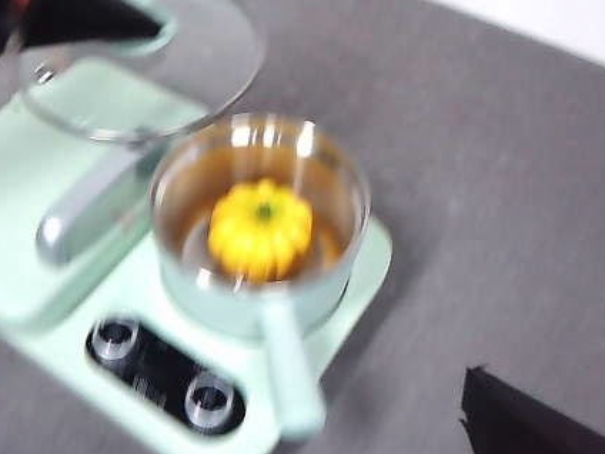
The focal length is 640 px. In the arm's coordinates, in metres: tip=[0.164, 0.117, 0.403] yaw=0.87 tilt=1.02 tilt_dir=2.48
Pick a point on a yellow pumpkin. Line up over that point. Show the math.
Yellow pumpkin: pixel (261, 222)
Spot straight below the gripper: below the image
Offset right in the image ≈ 0.011 m
Offset up in the image ≈ 0.252 m
Image right, in the arm's axes = (cos(yaw), sin(yaw)) = (cos(0.87), sin(0.87)) = (0.645, 0.764)
Image up, in the arm's axes = (-sin(yaw), cos(yaw)) = (-0.764, 0.645)
Move = offset right × image right + offset up × image up = 0.011 × (0.645, 0.764) + 0.252 × (-0.764, 0.645) = (-0.185, 0.171) m
Goal = tip + move = (0.164, 0.117) + (-0.185, 0.171) = (-0.021, 0.288) m
Distance to move = √((-0.185)² + 0.171²) = 0.252 m
Lined up to begin with (within 0.02 m)? 0.252 ≥ 0.02, so no
